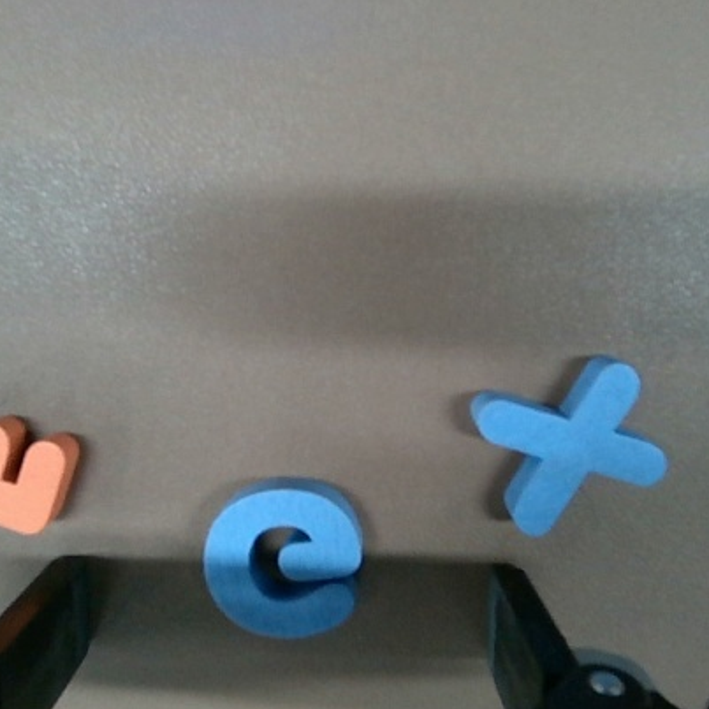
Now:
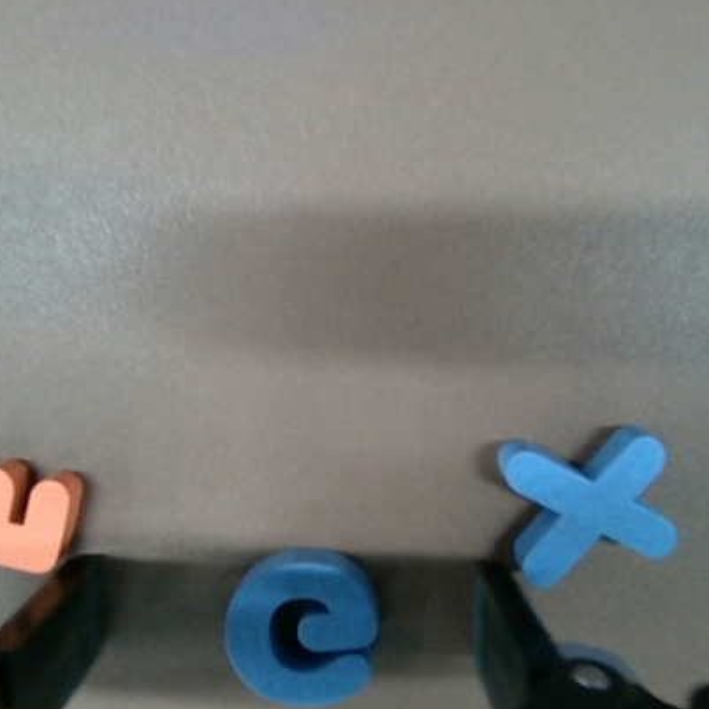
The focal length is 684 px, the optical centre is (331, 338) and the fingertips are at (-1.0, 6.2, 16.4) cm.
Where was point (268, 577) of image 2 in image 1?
[248, 503]
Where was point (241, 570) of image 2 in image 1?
[223, 505]
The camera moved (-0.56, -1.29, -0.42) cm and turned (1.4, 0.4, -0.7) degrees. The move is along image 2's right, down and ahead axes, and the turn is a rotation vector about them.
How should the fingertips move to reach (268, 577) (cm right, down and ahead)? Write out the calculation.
Same point in image 1: (248, 503)
Lens distortion: small
With the camera's turn undone = (248, 503) rotated by (-1.4, -0.4, 0.7) degrees = (240, 520)
Shift in y = 520 - 577 = -57 px
Pixels from centre = 520 - 338 = 182 px
Depth = (focal length · move down - pixels from centre · move ahead) / shift = (684 · (-1.29) - 182 · (-0.42)) / (-57) = (-882.36 - (-76.44)) / (-57) = -805.92 / (-57) = 14.1 cm
Right of the camera = (x - centre x) · depth / focal length = (268 - 331) · 14.1 / 684 = -1.3 cm
Down from the camera = (y - centre y) · depth / focal length = (577 - 338) · 14.1 / 684 = 4.9 cm
Offset = (right, down, depth) - fingertips = (-1.3, 4.9, 14.1) - (-1.0, 6.2, 16.4) = (-0.3, -1.3, -2.3) cm
Between the fingers? maybe
